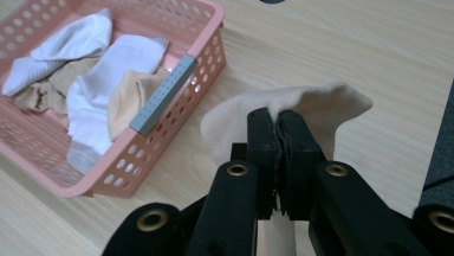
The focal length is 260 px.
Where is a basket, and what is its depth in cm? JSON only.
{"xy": [155, 10], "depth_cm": 31.1}
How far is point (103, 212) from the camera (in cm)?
25.5
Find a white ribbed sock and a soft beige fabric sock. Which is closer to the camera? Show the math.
White ribbed sock: pixel (135, 53), depth ≈ 32.5 cm
Soft beige fabric sock: pixel (128, 109), depth ≈ 26.7 cm
Depths: 26.7 < 32.5
Answer: soft beige fabric sock
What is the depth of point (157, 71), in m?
0.317
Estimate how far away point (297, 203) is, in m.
0.079
